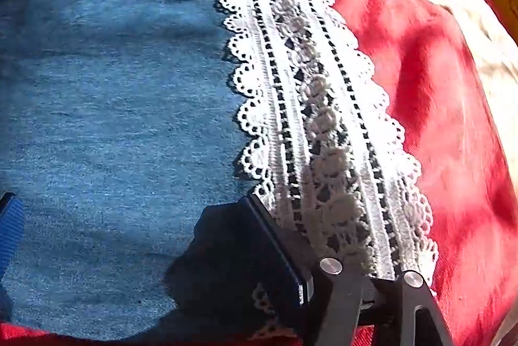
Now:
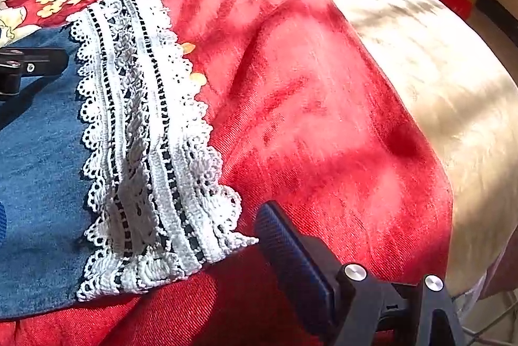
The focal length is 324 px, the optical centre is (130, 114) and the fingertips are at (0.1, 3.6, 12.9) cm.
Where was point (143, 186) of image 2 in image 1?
[352, 219]
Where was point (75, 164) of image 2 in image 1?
[224, 147]
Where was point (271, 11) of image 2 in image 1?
[420, 27]
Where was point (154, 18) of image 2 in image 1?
out of view
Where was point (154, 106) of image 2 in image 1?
[347, 108]
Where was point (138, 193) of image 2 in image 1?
[339, 224]
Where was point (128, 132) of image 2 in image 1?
[309, 130]
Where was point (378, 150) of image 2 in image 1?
[487, 208]
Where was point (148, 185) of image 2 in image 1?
[362, 221]
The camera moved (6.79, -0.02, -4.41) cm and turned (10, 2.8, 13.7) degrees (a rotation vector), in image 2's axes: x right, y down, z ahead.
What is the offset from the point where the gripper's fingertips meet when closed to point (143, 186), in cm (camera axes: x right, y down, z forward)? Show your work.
Same point in image 1: (352, 219)
Lens distortion: too large to triangulate
Estimated depth ≈ 12.4 cm
Right of the camera = (x - centre x) × depth / focal length = (143 - 130) × 12.4 / 324 = 0.5 cm
Down from the camera = (y - centre y) × depth / focal length = (186 - 114) × 12.4 / 324 = 2.8 cm
From the fingertips = (right, down, depth) - fingertips = (0.5, 2.8, 12.4) - (0.1, 3.6, 12.9) = (0.4, -0.8, -0.5) cm
Between the fingers? yes
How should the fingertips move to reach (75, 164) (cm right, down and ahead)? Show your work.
Same point in image 1: (224, 147)
Lens distortion: small
Without the rotation = (224, 147) rotated by (-10, -2.8, -13.7) degrees = (221, 182)
Disparity in x = 221 - 75 = 146 px
Pixels from centre = 221 - 130 = 91 px
Depth = (focal length × move right - pixels from centre × move ahead) / disparity = (324 × 6.79 - 91 × (-4.41)) / 146 = (2199.96 - (-401.31)) / 146 = 2601.27 / 146 = 17.8 cm
Right of the camera = (x - centre x) × depth / focal length = (75 - 130) × 17.8 / 324 = -3.0 cm
Down from the camera = (y - centre y) × depth / focal length = (164 - 114) × 17.8 / 324 = 2.7 cm
From the fingertips = (right, down, depth) - fingertips = (-3.0, 2.7, 17.8) - (0.1, 3.6, 12.9) = (-3.1, -0.9, 4.9) cm
Between the fingers? no
